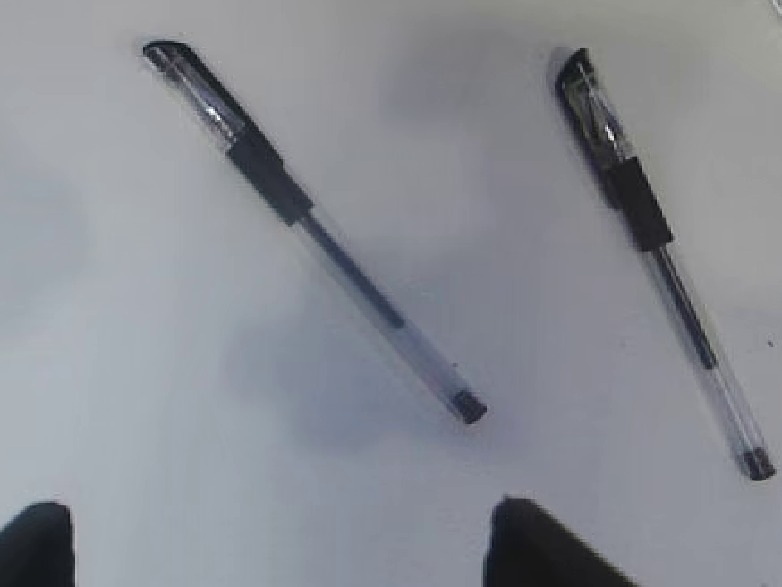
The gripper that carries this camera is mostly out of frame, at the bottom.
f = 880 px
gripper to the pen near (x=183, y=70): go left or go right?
left
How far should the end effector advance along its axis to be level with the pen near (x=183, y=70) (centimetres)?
17 centimetres
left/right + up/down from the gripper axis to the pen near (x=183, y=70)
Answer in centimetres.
3 centimetres to the left, 5 centimetres up
